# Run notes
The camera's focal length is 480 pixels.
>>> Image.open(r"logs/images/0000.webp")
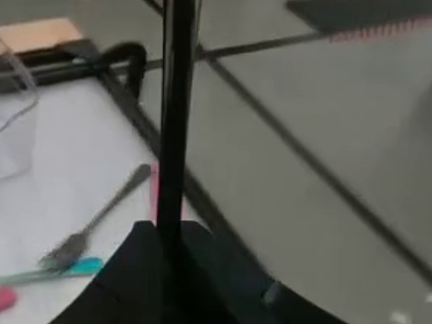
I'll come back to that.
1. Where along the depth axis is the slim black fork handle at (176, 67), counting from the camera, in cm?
9.1 centimeters
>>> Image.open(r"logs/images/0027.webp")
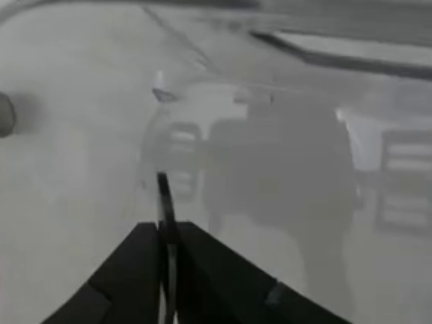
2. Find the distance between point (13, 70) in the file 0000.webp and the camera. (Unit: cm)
63.1 centimeters
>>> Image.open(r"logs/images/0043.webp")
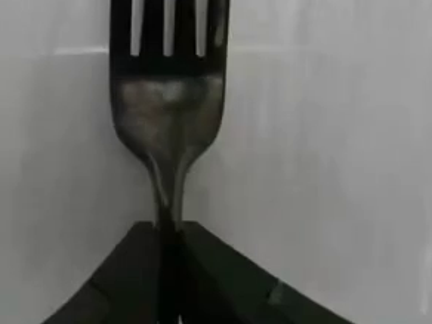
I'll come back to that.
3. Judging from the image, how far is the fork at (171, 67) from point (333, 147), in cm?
4.7 centimeters
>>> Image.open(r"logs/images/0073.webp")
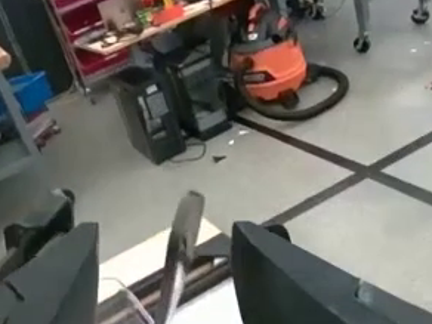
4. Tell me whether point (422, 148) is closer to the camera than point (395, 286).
no
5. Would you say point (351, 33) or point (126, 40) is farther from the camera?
point (351, 33)
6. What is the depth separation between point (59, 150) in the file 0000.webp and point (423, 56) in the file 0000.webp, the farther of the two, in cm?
238.8 centimeters
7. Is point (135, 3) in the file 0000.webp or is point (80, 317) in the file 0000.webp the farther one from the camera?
point (135, 3) in the file 0000.webp
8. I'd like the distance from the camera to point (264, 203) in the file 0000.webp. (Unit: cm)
183.7 centimeters
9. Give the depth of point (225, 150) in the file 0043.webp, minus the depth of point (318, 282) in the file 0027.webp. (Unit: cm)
-5.9 centimeters
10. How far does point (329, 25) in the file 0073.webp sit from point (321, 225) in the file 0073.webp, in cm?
275.7 centimeters
